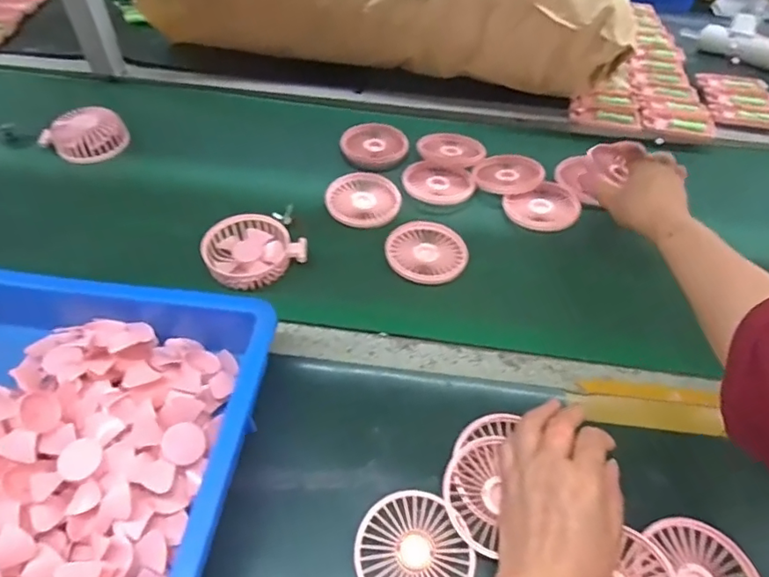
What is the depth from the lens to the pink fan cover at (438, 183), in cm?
67.2
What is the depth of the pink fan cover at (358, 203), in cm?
65.1
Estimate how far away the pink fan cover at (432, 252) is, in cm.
59.1
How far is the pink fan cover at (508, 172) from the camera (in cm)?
68.0
